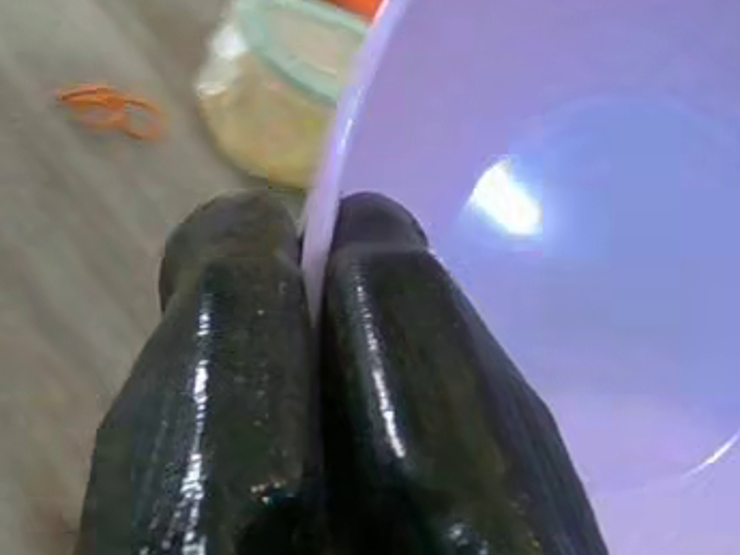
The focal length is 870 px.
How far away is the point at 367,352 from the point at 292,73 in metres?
0.212

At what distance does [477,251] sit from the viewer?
123 millimetres

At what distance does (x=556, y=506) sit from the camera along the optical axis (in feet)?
0.208

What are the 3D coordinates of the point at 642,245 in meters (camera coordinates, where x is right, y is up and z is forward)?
(0.040, 0.005, 0.134)

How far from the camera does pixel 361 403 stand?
0.065 meters

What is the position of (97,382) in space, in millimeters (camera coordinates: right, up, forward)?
(-59, -23, 184)

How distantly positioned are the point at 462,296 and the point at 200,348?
0.077 ft

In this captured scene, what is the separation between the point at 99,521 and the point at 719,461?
0.115m

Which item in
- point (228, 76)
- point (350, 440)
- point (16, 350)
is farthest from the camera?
point (228, 76)

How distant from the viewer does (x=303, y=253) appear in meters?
0.083

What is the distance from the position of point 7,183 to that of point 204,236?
6.03 inches

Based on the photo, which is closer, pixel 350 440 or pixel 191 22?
pixel 350 440

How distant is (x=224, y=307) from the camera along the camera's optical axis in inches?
2.68

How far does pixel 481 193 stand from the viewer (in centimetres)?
12.3

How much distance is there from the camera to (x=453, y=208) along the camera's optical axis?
0.393 ft

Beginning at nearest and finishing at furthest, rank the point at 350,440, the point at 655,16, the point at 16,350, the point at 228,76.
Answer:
the point at 350,440
the point at 655,16
the point at 16,350
the point at 228,76

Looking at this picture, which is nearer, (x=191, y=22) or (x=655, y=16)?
(x=655, y=16)

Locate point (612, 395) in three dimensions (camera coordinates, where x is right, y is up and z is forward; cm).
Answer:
(3.6, -1.7, 13.7)

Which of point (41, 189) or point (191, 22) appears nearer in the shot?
point (41, 189)

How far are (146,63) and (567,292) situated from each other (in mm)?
203

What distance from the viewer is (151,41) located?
0.301m

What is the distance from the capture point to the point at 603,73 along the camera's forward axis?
0.124m

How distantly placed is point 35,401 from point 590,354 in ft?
0.354
